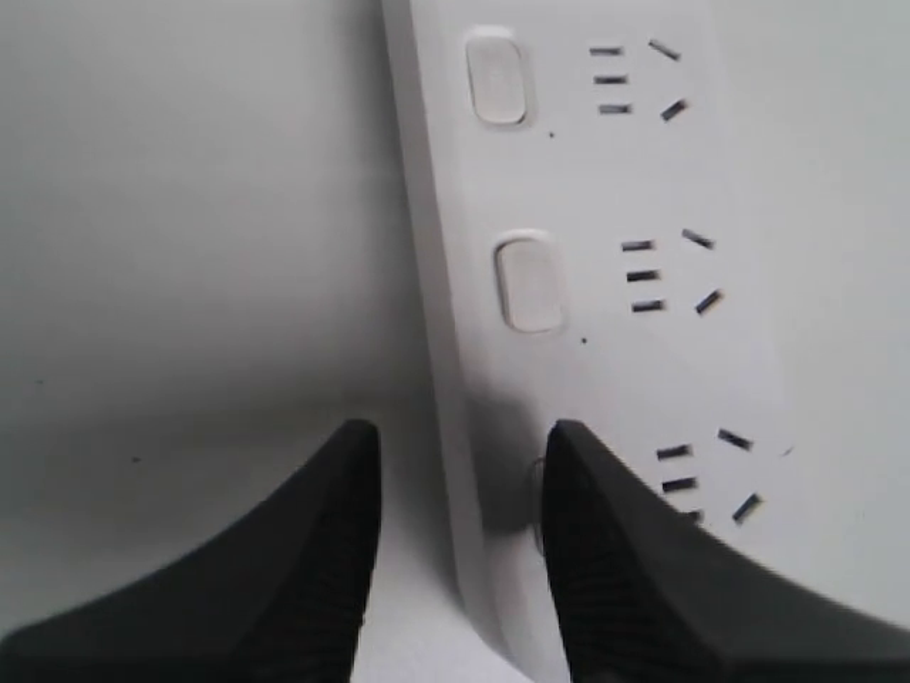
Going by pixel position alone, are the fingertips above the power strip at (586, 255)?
no

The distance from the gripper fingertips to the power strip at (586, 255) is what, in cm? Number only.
5.4

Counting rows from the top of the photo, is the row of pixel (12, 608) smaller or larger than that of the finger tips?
larger

